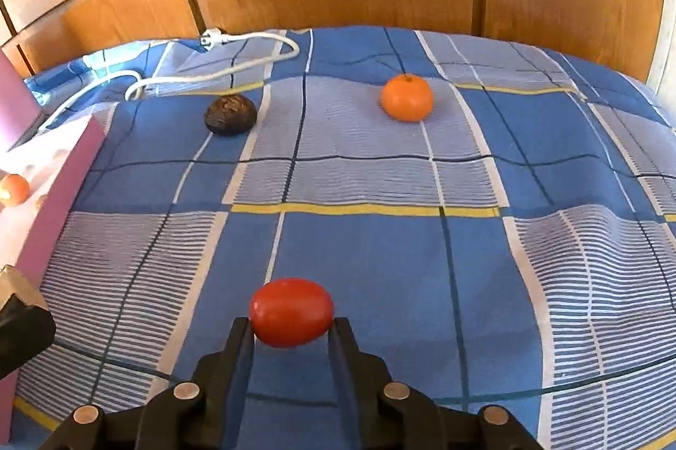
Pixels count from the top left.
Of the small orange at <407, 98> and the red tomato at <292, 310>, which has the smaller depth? The red tomato
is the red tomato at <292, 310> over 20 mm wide Yes
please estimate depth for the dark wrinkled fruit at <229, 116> About 25.0 cm
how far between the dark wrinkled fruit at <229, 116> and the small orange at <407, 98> About 13.7 cm
